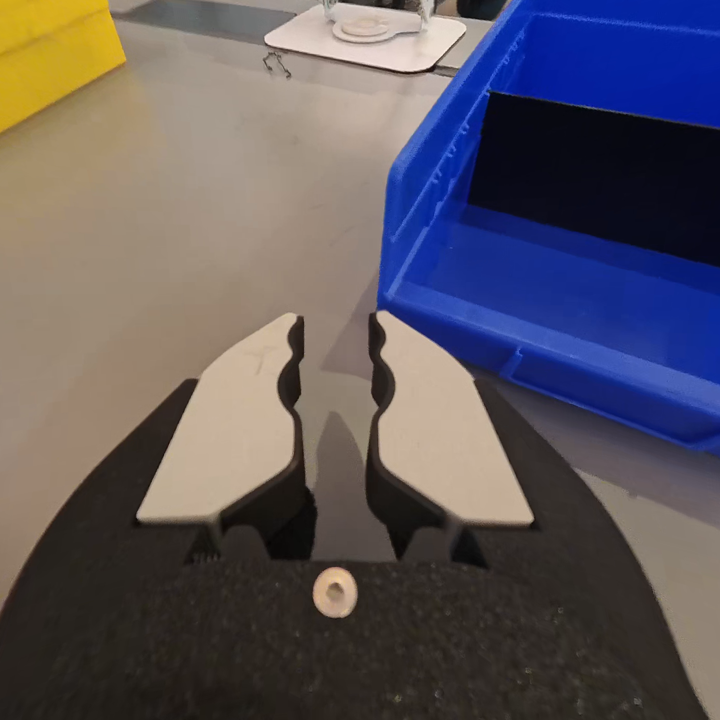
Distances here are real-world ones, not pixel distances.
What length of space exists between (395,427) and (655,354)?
20.0 centimetres

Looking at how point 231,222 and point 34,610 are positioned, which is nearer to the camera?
point 34,610

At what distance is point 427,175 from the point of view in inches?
6.33

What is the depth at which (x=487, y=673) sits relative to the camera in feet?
0.15

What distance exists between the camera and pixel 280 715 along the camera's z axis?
0.134ft

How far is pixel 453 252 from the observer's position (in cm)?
24.6

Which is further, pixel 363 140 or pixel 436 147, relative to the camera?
pixel 363 140

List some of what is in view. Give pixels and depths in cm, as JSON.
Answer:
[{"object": "grey table", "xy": [143, 264], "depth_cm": 24.1}, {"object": "blue bin", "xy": [583, 286], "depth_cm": 23.2}]

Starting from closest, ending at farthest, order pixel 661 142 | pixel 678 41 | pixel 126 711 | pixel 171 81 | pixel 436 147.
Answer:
pixel 126 711, pixel 436 147, pixel 661 142, pixel 678 41, pixel 171 81

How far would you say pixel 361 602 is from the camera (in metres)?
0.05

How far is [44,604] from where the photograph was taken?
1.97 inches

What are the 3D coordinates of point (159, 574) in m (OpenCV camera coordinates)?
(-0.031, 0.032, 0.054)

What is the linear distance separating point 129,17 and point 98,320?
0.58 m

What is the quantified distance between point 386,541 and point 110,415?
0.505ft

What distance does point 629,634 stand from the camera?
5.3 centimetres

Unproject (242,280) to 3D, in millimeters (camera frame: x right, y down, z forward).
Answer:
(-80, -55, 235)

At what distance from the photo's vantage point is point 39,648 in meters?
0.05

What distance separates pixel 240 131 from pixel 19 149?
8.24 inches
